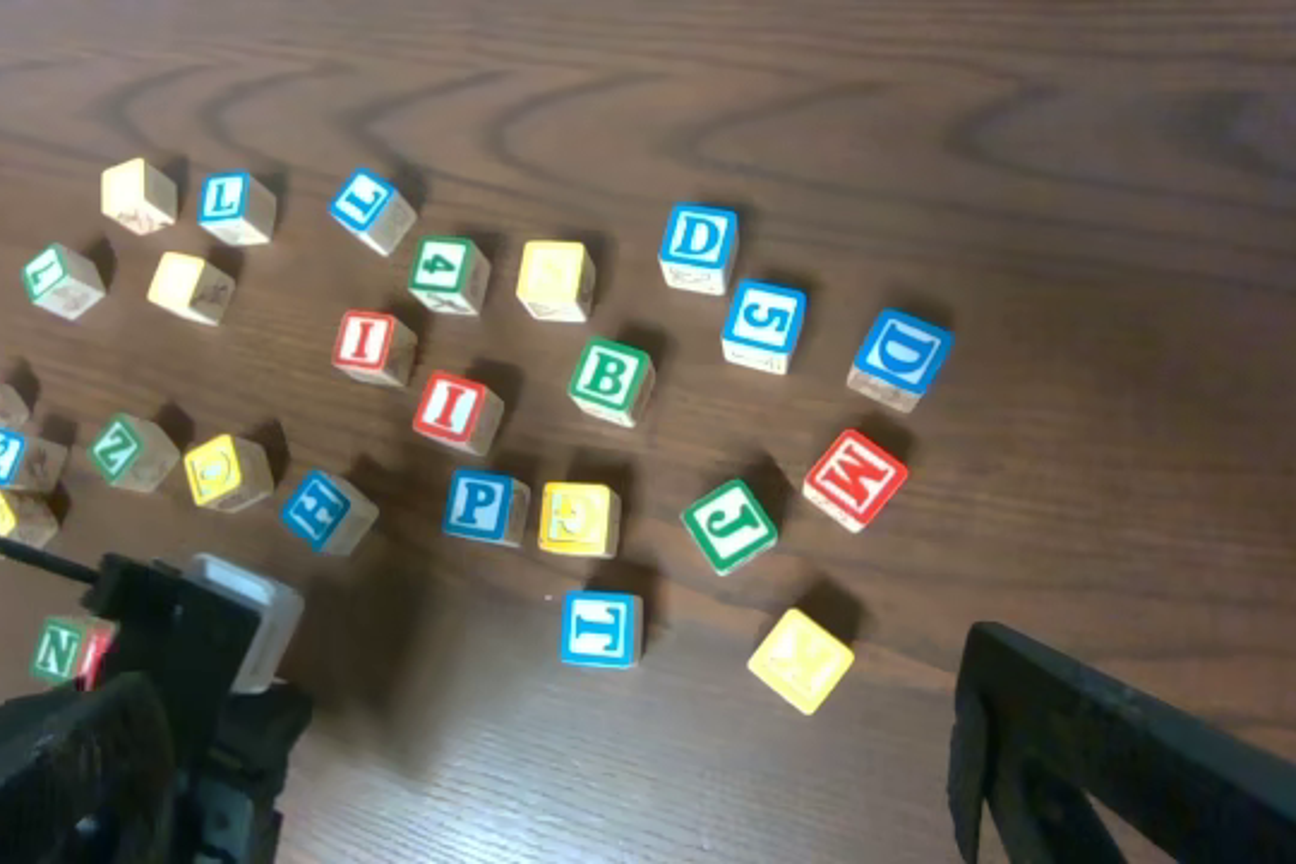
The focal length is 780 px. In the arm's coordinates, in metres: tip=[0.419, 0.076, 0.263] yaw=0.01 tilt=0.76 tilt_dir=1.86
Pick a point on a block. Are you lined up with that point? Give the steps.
Block: at (908, 346)
Spot straight below the gripper: (694, 681)
Gap right in the image ~ 0.096 m
Gap up in the image ~ 0.133 m
Image right, in the arm's axes = (cos(yaw), sin(yaw)) = (cos(0.01), sin(0.01)) = (1.000, 0.010)
Image up, in the arm's axes = (-sin(yaw), cos(yaw)) = (-0.010, 1.000)
Move = gap right * image right + gap up * image up = 0.096 * (1.000, 0.010) + 0.133 * (-0.010, 1.000) = (0.095, 0.134) m
Goal = tip + move = (0.419, 0.076) + (0.095, 0.134) = (0.514, 0.210) m
Distance to move = sqrt(0.095**2 + 0.134**2) = 0.164 m
Lined up (within 0.02 m)? 0.164 >= 0.02, so no
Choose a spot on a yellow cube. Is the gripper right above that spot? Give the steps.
Yellow cube: at (800, 661)
Spot straight below the gripper: (694, 681)
Gap right in the image ~ 0.043 m
Gap up in the image ~ 0.009 m
Image right, in the arm's axes = (cos(yaw), sin(yaw)) = (cos(0.01), sin(0.01)) = (1.000, 0.010)
Image up, in the arm's axes = (-sin(yaw), cos(yaw)) = (-0.010, 1.000)
Move = gap right * image right + gap up * image up = 0.043 * (1.000, 0.010) + 0.009 * (-0.010, 1.000) = (0.043, 0.009) m
Goal = tip + move = (0.419, 0.076) + (0.043, 0.009) = (0.462, 0.085) m
Distance to move = sqrt(0.043**2 + 0.009**2) = 0.044 m
Lined up (within 0.02 m)? 0.044 >= 0.02, so no
